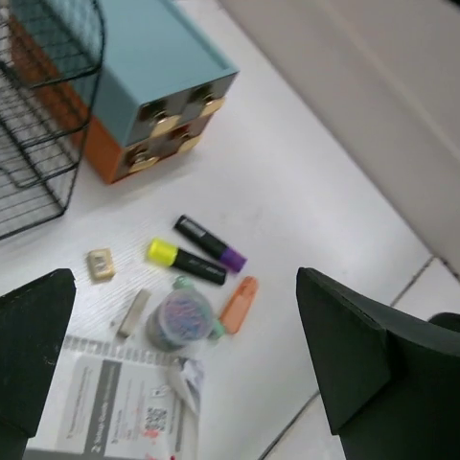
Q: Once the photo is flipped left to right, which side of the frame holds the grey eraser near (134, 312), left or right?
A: right
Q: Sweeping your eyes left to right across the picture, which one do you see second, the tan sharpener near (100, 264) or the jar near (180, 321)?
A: the jar
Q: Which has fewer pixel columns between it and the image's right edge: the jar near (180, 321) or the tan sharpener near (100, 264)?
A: the jar
